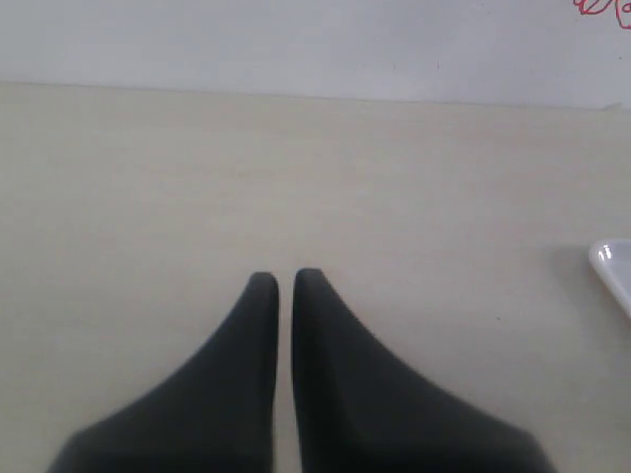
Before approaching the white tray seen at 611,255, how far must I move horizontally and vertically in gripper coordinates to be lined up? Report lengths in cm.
Right 25.3 centimeters, down 12.1 centimeters

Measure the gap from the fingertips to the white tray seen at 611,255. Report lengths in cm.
About 39.1 centimeters

